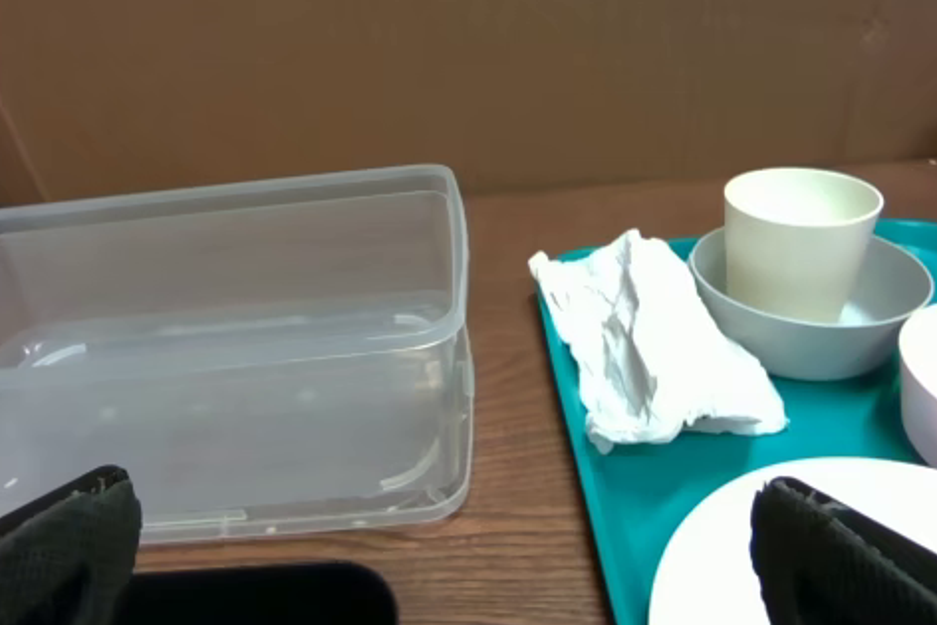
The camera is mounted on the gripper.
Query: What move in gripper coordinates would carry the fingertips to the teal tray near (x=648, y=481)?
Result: It's 9.2 centimetres right, 14.4 centimetres down and 15.5 centimetres forward in the gripper's frame.
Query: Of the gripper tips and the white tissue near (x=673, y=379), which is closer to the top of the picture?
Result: The white tissue near (x=673, y=379) is nearer the top of the picture than the gripper tips.
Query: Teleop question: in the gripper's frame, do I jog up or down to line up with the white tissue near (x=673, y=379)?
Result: It's down in the gripper's frame.
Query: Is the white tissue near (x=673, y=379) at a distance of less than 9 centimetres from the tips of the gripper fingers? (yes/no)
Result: no
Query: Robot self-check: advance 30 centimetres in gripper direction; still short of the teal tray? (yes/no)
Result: no
